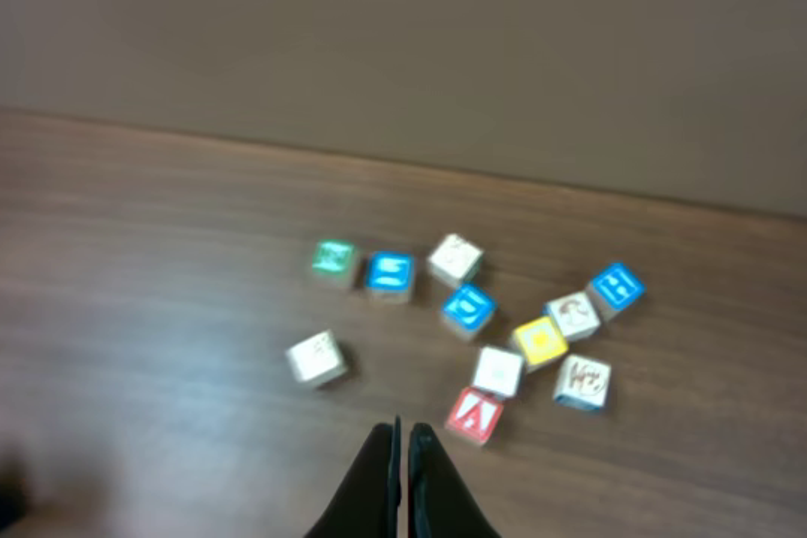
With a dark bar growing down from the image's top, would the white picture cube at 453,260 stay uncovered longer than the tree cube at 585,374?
no
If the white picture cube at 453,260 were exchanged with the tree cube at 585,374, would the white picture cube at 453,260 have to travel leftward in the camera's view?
no
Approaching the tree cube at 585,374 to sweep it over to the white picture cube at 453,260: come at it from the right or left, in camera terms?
right
